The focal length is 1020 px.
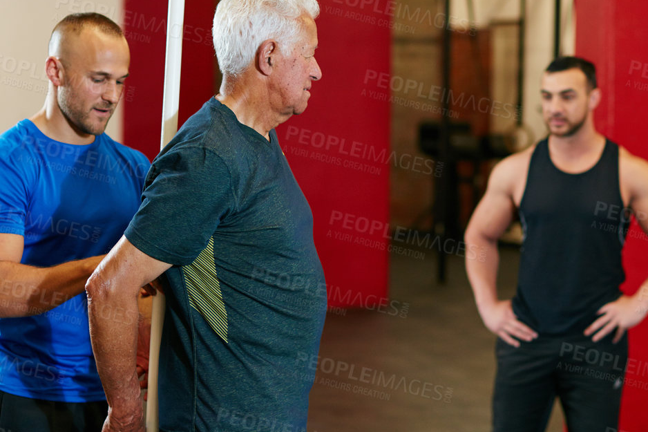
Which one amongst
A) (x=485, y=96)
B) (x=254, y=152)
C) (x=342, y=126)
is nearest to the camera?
(x=254, y=152)

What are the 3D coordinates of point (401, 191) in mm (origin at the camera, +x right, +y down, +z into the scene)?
(853, -276, 11303)

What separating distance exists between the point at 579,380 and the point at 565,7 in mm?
8068

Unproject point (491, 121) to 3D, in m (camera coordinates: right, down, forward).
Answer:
(1.84, -1.04, 11.14)

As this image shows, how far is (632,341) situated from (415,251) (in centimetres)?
618

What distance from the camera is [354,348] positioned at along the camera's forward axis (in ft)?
19.8

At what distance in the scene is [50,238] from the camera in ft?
6.95

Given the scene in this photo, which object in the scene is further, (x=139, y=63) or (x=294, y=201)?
(x=139, y=63)

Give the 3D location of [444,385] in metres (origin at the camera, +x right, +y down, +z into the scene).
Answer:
(0.63, 0.87, 5.34)

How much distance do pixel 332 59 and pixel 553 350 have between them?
4250 mm

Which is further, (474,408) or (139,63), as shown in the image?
(139,63)

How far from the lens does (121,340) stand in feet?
5.68

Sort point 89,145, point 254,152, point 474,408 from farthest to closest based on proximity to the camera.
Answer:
point 474,408 → point 89,145 → point 254,152

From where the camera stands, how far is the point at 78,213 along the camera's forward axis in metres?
2.12

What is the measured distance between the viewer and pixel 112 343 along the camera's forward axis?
1.73 metres

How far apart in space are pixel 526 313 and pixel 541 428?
32 cm

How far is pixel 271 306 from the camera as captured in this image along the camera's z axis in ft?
5.82

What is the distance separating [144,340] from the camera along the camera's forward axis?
6.93 ft

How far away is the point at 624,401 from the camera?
154 inches

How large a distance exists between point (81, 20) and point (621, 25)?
2289 millimetres

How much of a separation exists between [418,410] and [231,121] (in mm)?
3391

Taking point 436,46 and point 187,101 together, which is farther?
point 436,46

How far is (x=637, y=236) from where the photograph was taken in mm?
3817
